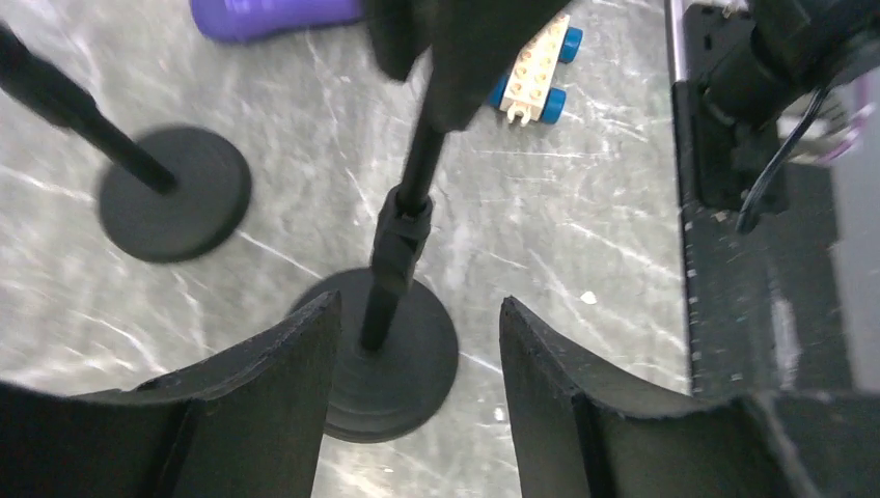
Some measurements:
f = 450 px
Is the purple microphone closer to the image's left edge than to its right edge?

yes

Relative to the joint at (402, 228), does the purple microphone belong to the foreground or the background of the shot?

the background

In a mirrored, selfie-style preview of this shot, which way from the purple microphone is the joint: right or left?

left

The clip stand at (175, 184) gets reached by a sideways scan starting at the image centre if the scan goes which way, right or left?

left

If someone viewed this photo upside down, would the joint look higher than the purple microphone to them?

yes

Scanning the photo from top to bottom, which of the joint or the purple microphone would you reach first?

the purple microphone

